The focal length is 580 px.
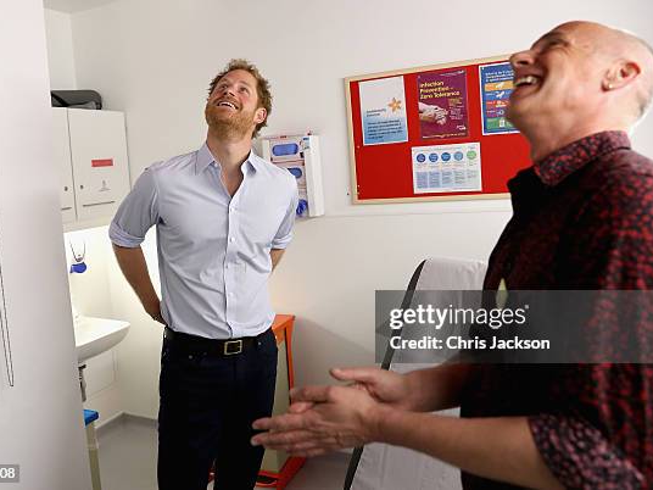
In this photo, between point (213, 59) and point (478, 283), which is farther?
point (213, 59)

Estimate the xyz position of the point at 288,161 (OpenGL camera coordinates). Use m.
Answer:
(-0.20, 0.43, -2.96)

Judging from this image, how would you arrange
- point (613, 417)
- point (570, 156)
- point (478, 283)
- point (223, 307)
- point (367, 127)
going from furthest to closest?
1. point (367, 127)
2. point (478, 283)
3. point (223, 307)
4. point (570, 156)
5. point (613, 417)

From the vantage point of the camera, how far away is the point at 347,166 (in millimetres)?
2962

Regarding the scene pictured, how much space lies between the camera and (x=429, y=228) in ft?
9.28

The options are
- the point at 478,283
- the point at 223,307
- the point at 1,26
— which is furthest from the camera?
the point at 478,283

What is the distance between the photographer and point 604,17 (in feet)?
8.06

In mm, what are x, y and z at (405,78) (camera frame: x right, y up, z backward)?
(377, 799, -2783)

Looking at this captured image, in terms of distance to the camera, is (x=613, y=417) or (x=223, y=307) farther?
(x=223, y=307)

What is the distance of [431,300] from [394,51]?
1.22 meters

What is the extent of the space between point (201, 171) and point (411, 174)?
1198 mm

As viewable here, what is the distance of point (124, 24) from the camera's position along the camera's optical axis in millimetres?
3380

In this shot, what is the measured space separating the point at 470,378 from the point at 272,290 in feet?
7.36

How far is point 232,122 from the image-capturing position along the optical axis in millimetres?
2000

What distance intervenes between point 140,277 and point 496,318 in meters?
1.49

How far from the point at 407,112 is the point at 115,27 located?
188 centimetres

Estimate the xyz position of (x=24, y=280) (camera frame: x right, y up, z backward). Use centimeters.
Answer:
(-89, -11, -168)

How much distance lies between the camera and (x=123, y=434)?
11.8 ft

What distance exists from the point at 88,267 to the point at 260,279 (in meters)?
1.89

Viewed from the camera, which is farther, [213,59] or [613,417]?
[213,59]

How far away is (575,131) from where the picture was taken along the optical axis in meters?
0.85

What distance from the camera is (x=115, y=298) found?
145 inches

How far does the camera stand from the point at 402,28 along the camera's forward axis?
108 inches
